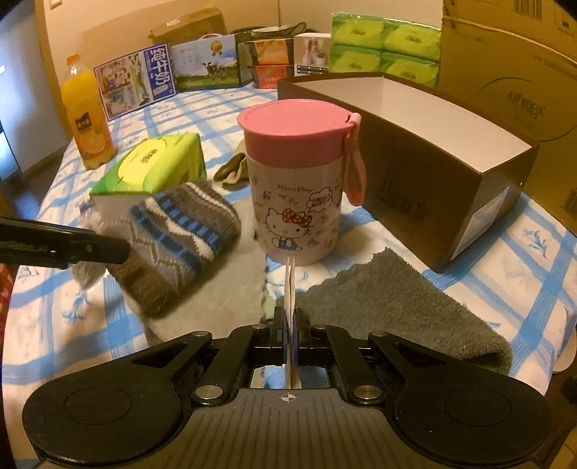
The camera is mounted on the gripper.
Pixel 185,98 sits 0.786 m from the camera.
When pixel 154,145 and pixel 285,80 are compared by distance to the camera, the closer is pixel 154,145.
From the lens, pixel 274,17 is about 1.400 m away.
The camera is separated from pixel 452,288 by 0.232 m.
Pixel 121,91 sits 0.706 m from the camera.
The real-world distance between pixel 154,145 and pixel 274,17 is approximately 1.874 m.
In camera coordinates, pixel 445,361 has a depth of 0.064 m.
